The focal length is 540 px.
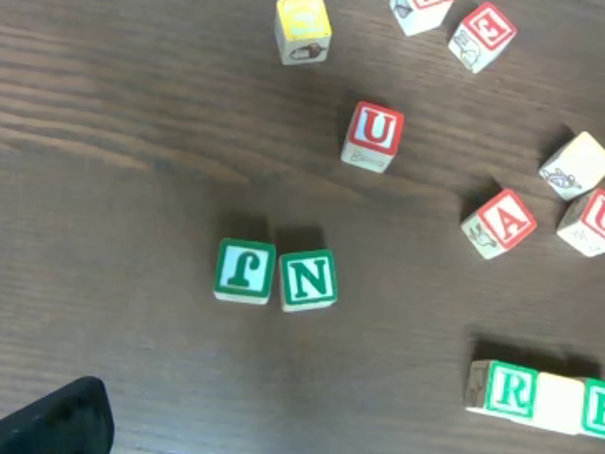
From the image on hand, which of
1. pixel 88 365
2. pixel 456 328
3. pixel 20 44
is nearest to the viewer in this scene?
pixel 88 365

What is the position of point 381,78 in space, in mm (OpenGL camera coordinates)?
(56, 103, -371)

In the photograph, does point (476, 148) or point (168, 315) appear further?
point (476, 148)

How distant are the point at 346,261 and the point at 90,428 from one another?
247 mm

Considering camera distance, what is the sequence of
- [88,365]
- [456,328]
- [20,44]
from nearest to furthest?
[88,365] < [456,328] < [20,44]

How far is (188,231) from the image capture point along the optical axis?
13.12 inches

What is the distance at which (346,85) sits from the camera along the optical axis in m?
0.37

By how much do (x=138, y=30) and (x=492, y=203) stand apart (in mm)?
254

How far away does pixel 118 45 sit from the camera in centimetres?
36.0

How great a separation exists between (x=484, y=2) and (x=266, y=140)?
20.4cm

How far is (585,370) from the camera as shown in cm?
33.2

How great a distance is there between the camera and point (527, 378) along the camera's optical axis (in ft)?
0.97

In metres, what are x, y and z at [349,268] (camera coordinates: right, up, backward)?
(0.030, -0.026, -0.336)

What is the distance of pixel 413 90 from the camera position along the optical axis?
14.61 inches

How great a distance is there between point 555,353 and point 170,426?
9.36 inches

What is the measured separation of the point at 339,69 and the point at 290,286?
0.16 metres

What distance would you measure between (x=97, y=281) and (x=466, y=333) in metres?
0.22

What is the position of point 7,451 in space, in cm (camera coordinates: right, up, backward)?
(-4.0, -3.1, -7.9)

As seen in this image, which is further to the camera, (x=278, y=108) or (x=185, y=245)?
(x=278, y=108)

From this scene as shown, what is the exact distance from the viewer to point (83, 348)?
0.31 metres

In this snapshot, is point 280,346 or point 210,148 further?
point 210,148

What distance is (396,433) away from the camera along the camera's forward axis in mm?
313

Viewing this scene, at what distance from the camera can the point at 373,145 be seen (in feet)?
1.06
